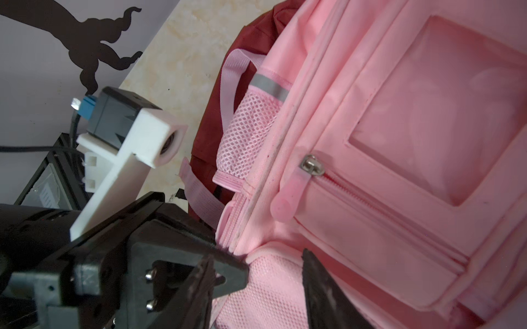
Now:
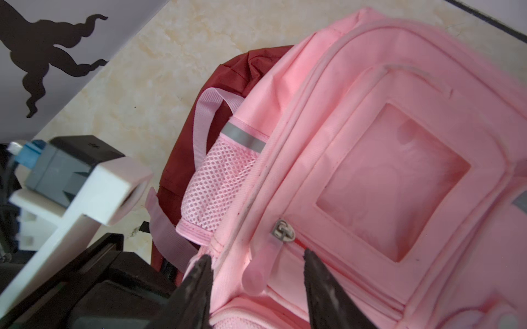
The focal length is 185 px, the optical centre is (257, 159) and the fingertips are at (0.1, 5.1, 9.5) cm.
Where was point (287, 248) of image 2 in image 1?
[315, 182]
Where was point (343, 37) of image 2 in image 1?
out of view
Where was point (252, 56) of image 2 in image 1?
[278, 10]
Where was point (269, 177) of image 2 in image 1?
[297, 116]
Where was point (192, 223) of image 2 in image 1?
[226, 173]
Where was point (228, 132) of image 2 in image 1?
[256, 83]
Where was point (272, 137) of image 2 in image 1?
[298, 77]
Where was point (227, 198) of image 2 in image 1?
[257, 147]
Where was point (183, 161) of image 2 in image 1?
[211, 131]
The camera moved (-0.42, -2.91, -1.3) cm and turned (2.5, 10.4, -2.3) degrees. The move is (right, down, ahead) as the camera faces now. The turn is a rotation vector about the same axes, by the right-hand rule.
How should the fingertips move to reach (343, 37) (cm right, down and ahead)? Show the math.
Same point in image 1: out of view, so can't triangulate
Estimated depth ≈ 13.4 cm
Right of the camera ≈ 6.2 cm
Down from the camera ≈ -8.3 cm
Offset = (right, down, depth) − fingertips = (6.2, -8.3, 13.4) − (0.1, 5.1, 9.5) = (6.1, -13.4, 3.9) cm
Is that point where the fingertips would close? no
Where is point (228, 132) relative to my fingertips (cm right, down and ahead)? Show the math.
Same point in image 1: (256, 83)
Lens distortion: small
With the camera's turn undone = (256, 83) rotated by (-2.5, -10.4, 2.3) degrees = (225, 91)
Disparity in y = 91 − 132 = -41 px
Pixels from centre = 91 − 159 = -68 px
Depth = (focal length × move down − pixels from centre × move ahead) ÷ disparity = (185 × (-2.91) − (-68) × (-1.3)) ÷ (-41) = (-538.35 − 88.4) ÷ (-41) = -626.75 ÷ (-41) = 15.3 cm
Right of the camera = (x − centre x) × depth ÷ focal length = (228 − 257) × 15.3 ÷ 185 = -2.4 cm
Down from the camera = (y − centre y) × depth ÷ focal length = (132 − 159) × 15.3 ÷ 185 = -2.2 cm
Offset = (right, down, depth) − fingertips = (-2.4, -2.2, 15.3) − (0.1, 5.1, 9.5) = (-2.5, -7.3, 5.8) cm
Is that point where the fingertips would close? no
